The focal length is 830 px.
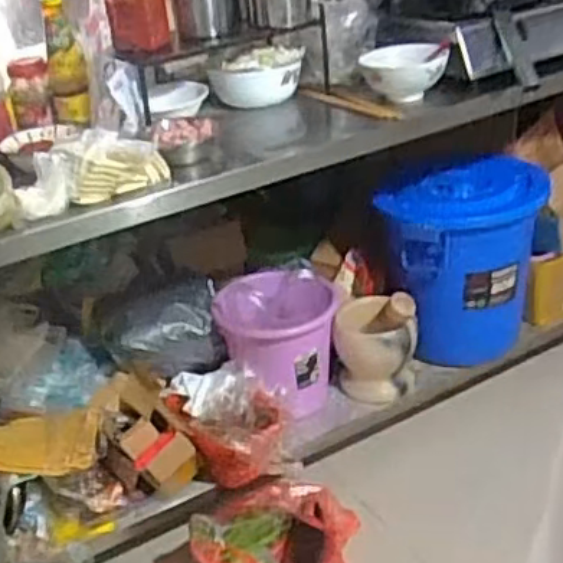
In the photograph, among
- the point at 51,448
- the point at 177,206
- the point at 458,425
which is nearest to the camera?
the point at 177,206

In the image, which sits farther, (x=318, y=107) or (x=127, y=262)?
(x=127, y=262)

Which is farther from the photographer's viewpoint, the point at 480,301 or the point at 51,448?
the point at 480,301

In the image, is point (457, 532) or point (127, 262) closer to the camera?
point (457, 532)

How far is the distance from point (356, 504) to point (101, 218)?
771 mm

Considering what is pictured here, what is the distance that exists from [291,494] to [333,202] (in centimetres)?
76.4

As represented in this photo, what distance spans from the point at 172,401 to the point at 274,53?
0.719 metres

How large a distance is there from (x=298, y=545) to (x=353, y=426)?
1.048ft

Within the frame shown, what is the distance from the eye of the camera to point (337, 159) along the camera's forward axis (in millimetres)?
1490

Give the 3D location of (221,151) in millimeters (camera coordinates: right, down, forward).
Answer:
(-103, -220, 1412)

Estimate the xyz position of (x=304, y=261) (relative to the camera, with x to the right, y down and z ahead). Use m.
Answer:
(0.058, -0.050, 2.085)

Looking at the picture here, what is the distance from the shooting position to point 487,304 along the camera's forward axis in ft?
5.978

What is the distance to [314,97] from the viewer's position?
5.515ft

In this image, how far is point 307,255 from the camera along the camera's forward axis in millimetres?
2083

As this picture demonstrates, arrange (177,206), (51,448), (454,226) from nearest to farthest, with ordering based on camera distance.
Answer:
1. (177,206)
2. (51,448)
3. (454,226)

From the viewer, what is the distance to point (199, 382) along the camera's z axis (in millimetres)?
1759

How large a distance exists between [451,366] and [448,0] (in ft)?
2.582

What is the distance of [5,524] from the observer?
58.34 inches

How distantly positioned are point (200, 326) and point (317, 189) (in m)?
0.495

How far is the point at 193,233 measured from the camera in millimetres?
2033

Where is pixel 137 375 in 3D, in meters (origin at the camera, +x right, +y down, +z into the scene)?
(-0.295, 0.192, 1.678)

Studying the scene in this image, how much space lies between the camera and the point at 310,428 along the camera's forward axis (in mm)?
1750

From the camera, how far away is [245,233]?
2.059 meters
